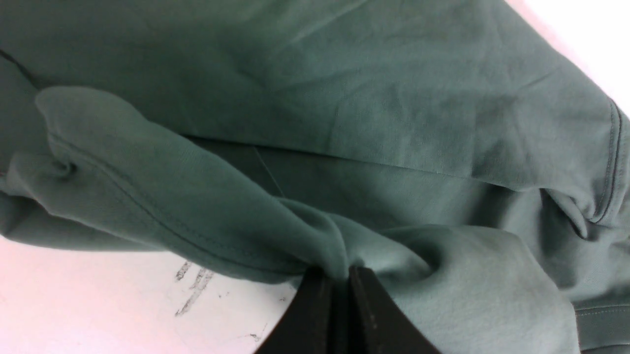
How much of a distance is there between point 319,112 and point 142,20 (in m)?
0.10

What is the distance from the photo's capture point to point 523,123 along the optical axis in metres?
0.25

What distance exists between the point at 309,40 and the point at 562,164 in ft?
0.51

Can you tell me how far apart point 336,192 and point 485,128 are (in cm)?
9.0

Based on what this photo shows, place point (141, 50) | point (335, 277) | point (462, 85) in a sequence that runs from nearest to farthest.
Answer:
point (335, 277)
point (141, 50)
point (462, 85)

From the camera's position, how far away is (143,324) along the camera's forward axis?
265 millimetres

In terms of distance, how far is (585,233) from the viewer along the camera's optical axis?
0.832 ft

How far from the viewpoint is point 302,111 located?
229mm

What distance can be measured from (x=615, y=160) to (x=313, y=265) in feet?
0.76

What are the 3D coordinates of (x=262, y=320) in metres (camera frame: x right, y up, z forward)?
(-0.038, -0.082, 0.271)

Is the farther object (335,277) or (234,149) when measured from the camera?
(234,149)

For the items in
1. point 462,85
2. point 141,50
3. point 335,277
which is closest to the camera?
point 335,277

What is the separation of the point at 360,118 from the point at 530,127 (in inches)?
3.89

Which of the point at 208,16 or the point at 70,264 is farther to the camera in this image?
the point at 70,264

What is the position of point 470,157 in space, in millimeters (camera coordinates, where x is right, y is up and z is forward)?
(79, 15, 242)

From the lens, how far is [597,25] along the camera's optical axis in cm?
27.2

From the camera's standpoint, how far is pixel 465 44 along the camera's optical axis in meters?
0.25

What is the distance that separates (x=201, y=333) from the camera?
0.27 metres

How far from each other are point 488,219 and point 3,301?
283 mm

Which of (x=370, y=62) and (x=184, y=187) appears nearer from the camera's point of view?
(x=184, y=187)

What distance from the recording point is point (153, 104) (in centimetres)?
21.9

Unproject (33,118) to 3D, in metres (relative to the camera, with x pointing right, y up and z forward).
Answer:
(-0.132, 0.030, 0.202)

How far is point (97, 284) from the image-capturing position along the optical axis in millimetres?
262
